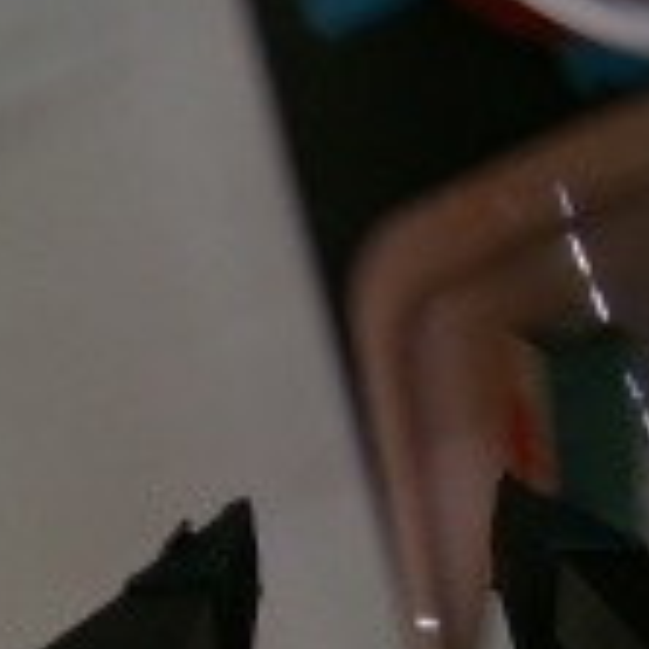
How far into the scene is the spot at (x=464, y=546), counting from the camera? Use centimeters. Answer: 22.9 cm or so.
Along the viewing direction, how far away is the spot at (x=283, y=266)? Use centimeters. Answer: Depth: 22.6 cm.
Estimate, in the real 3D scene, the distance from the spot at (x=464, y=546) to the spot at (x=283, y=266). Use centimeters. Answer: Close to 7.0 cm.
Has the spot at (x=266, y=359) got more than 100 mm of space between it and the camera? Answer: yes
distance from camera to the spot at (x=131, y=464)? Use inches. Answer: I'd estimate 9.0 in.
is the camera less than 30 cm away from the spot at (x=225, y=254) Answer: yes
